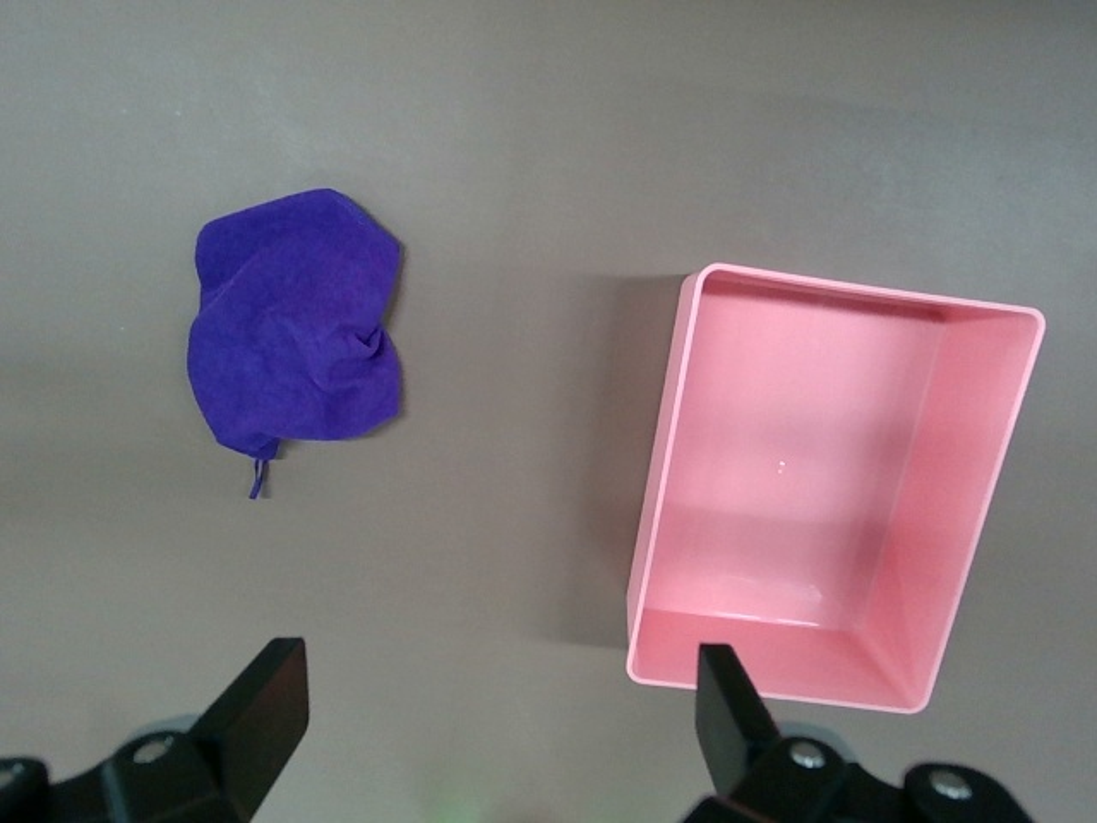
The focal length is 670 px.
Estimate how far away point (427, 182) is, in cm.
52.0
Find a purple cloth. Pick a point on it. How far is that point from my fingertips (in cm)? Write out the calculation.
Where the fingertips would meet: pixel (509, 655), depth ≈ 16.4 cm
Purple cloth: pixel (292, 355), depth ≈ 52.3 cm
Forward = object depth − fingertip depth = 52.3 − 16.4 = 35.9 cm
Right of the fingertips ≈ -19.5 cm
Down from the fingertips ≈ -10.6 cm
Distance = √(forward² + right² + down²) = √(35.9² + (-19.5)² + (-10.6)²) = 42.2 cm
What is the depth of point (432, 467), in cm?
57.6
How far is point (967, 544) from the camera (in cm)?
48.6
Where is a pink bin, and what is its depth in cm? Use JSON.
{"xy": [835, 415], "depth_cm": 56.0}
